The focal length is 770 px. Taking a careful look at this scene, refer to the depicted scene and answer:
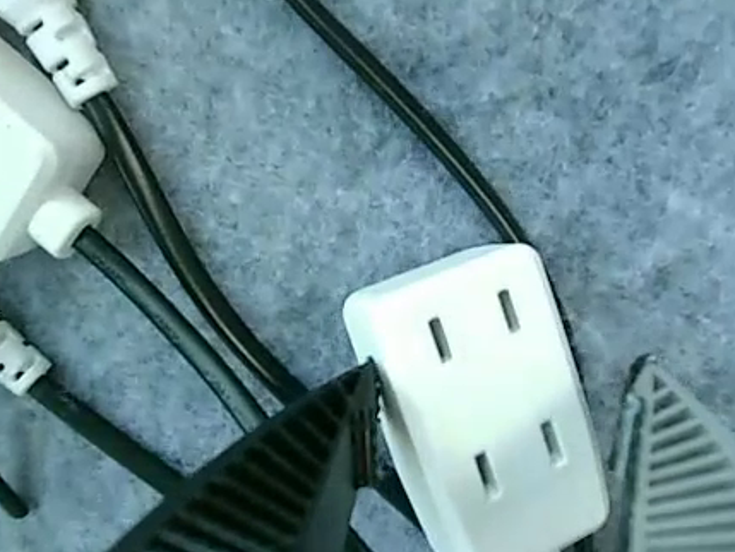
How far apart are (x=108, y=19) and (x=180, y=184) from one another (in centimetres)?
3.0

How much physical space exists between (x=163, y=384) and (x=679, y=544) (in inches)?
4.15

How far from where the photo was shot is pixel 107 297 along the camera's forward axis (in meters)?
0.155

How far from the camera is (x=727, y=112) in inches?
4.63

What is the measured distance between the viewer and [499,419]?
0.393 feet

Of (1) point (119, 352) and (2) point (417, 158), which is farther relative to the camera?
(1) point (119, 352)

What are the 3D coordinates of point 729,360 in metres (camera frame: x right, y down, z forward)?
(0.062, 0.014, 0.129)

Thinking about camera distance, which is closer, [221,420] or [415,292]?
[415,292]

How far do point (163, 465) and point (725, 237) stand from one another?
117 millimetres

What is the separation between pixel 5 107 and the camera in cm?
13.1

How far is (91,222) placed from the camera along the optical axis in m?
0.140

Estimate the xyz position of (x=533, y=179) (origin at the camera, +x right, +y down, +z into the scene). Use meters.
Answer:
(0.028, -0.016, 0.128)

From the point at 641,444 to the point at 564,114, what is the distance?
0.054 metres

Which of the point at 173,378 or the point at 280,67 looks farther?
the point at 173,378

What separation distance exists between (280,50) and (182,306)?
0.170 ft

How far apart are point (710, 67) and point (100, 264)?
0.108 meters

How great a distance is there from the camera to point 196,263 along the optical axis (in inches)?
5.69

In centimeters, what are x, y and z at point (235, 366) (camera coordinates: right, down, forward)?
(-2.5, 1.7, 15.1)

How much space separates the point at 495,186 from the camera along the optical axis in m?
0.130

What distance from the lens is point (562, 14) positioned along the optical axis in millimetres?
119

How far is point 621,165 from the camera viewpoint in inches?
4.87
